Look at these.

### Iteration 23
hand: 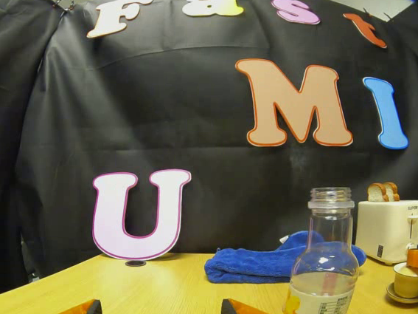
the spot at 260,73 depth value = 26.7 inches.
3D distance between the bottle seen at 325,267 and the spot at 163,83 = 28.6 inches.
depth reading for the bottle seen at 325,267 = 5.6 inches.
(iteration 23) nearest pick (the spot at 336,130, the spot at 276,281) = The spot at 276,281.

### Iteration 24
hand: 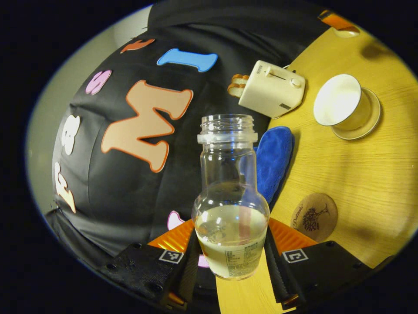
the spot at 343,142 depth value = 5.4 inches.
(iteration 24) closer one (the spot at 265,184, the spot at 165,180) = The spot at 265,184.
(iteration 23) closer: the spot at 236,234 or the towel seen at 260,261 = The towel seen at 260,261.
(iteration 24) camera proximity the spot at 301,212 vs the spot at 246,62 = The spot at 301,212.
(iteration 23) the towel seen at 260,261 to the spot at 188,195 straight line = 12.8 inches.
